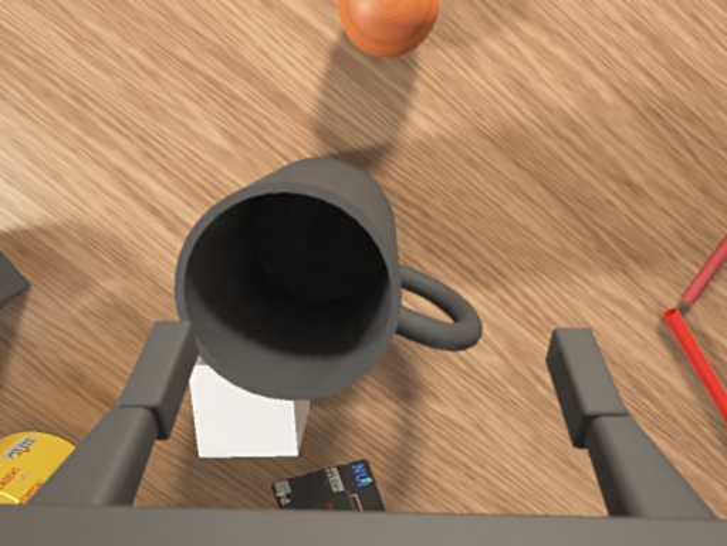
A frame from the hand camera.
> please estimate depth for the card at pixel (331, 489)
Reply in plain English.
The camera is 0.312 m from the card at pixel (331, 489).
> please estimate depth for the mug at pixel (307, 283)
Reply in plain English.
The camera is 0.280 m from the mug at pixel (307, 283).
> please estimate depth for the ball at pixel (388, 24)
Reply in plain English.
The camera is 0.218 m from the ball at pixel (388, 24).
> please estimate depth for the block at pixel (243, 418)
Reply in plain English.
The camera is 0.255 m from the block at pixel (243, 418).
> please estimate depth for the spot at pixel (56, 61)
Reply in plain English.
The camera is 0.262 m from the spot at pixel (56, 61).
